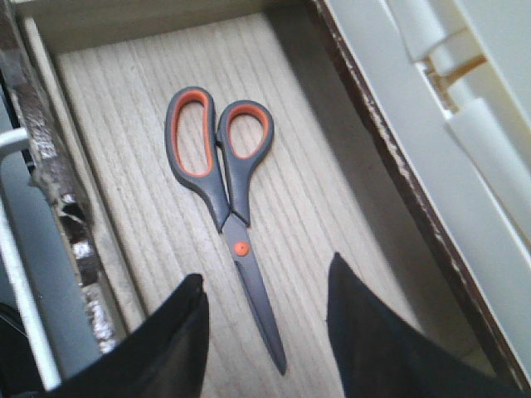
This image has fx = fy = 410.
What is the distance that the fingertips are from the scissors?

15.6 centimeters.

